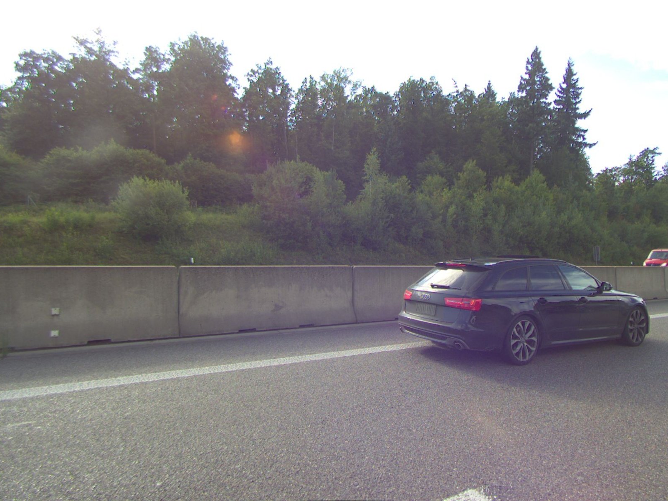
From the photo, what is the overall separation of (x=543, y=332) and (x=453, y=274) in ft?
5.03

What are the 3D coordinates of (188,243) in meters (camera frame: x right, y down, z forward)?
(-9.96, -0.49, 28.54)

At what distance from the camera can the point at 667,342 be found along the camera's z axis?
695 cm

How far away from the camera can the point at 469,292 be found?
538 centimetres

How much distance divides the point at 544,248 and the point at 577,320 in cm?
4404

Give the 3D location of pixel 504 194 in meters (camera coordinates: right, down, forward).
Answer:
(20.81, -6.53, 49.49)

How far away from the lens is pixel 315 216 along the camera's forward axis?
111 ft

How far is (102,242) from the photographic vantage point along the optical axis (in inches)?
988

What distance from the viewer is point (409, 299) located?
604cm

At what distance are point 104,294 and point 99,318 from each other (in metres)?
0.35

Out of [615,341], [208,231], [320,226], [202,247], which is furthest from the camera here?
[320,226]

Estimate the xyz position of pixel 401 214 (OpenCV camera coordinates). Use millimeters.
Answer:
(6251, -3146, 37533)

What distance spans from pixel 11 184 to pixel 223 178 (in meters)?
15.7

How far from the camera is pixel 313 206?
35278 millimetres

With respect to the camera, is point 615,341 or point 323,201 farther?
point 323,201

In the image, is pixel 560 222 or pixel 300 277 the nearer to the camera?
pixel 300 277

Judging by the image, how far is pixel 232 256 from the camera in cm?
2832

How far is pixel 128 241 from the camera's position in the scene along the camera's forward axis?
27.0 meters

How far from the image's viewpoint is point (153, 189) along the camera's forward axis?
28122 mm

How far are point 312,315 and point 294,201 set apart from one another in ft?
80.0

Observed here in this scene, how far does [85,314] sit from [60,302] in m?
0.38

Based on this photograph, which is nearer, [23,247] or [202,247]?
[23,247]

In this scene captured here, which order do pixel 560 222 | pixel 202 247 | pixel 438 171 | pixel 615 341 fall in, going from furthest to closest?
pixel 438 171 > pixel 560 222 > pixel 202 247 > pixel 615 341
